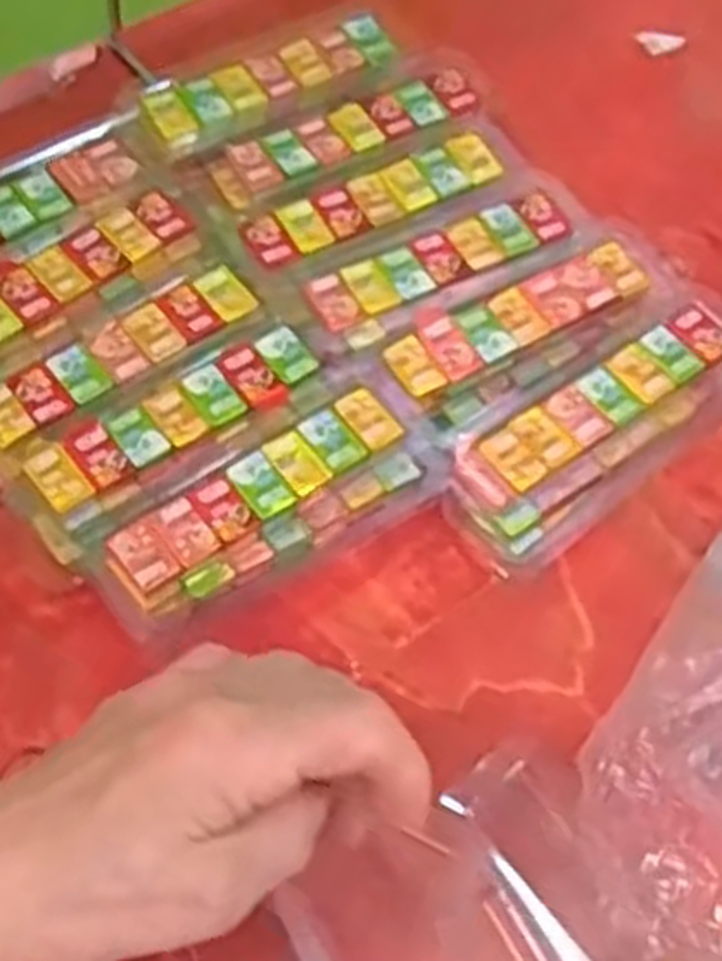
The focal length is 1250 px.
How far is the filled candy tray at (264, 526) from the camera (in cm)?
47.3
